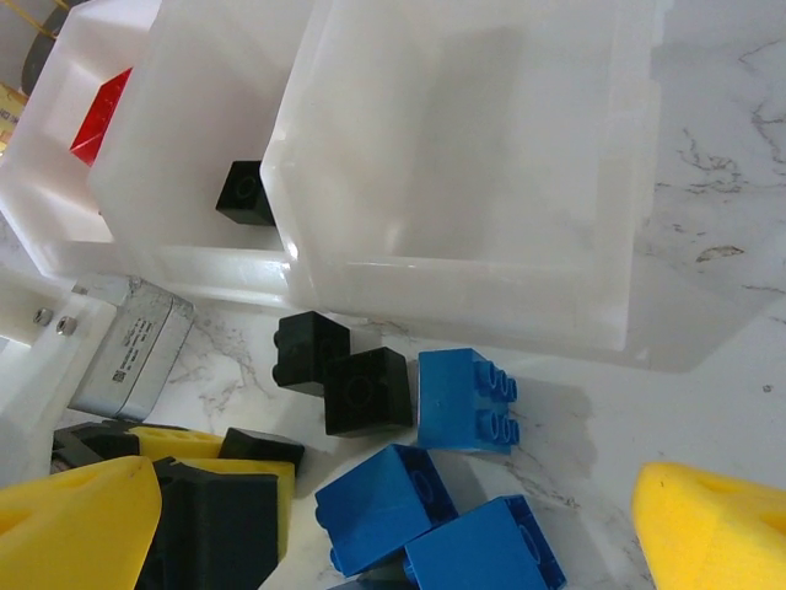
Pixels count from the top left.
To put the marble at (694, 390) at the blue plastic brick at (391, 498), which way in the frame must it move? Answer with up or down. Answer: down
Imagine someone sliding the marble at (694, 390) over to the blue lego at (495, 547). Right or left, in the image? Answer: left
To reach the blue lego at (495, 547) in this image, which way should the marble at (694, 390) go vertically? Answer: down
